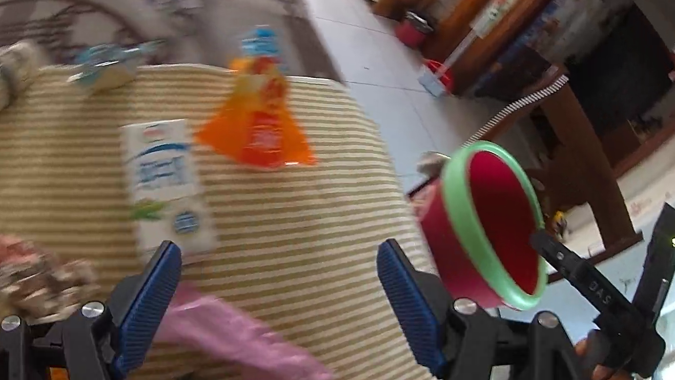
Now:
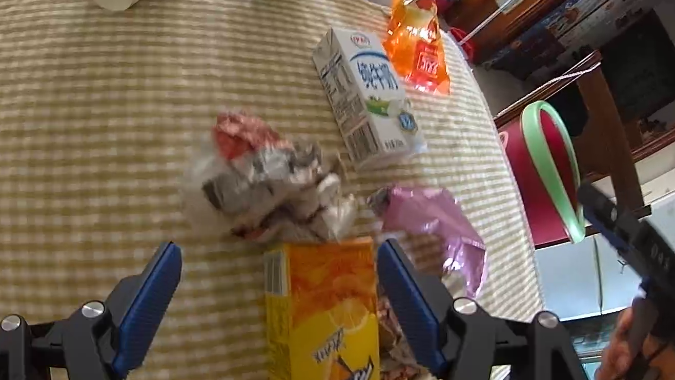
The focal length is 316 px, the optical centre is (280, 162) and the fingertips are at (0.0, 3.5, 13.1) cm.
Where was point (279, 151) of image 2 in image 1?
[14, 266]
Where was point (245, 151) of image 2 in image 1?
out of view
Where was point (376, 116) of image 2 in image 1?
[144, 221]
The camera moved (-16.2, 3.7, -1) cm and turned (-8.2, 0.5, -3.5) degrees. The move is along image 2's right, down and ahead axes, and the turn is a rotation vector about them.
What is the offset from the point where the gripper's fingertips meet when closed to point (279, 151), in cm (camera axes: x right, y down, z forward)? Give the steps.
Same point in image 1: (14, 266)
Lens distortion: too large to triangulate
Depth by eye ~ 14.3 cm
Right of the camera = (x - centre x) * depth / focal length = (279 - 280) * 14.3 / 316 = 0.0 cm
Down from the camera = (y - centre y) * depth / focal length = (151 - 162) * 14.3 / 316 = -0.5 cm
From the fingertips = (right, down, depth) - fingertips = (0.0, -0.5, 14.3) - (0.0, 3.5, 13.1) = (0.0, -4.0, 1.2) cm
If I closed now, would that point be between the fingertips? no
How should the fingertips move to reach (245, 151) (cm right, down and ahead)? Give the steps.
Same point in image 1: out of view, so can't triangulate
Depth by eye ~ 13.9 cm
Right of the camera = (x - centre x) * depth / focal length = (245 - 280) * 13.9 / 316 = -1.5 cm
Down from the camera = (y - centre y) * depth / focal length = (151 - 162) * 13.9 / 316 = -0.5 cm
From the fingertips = (right, down, depth) - fingertips = (-1.5, -0.5, 13.9) - (0.0, 3.5, 13.1) = (-1.5, -4.0, 0.8) cm
If I closed now, would that point be between the fingertips? no
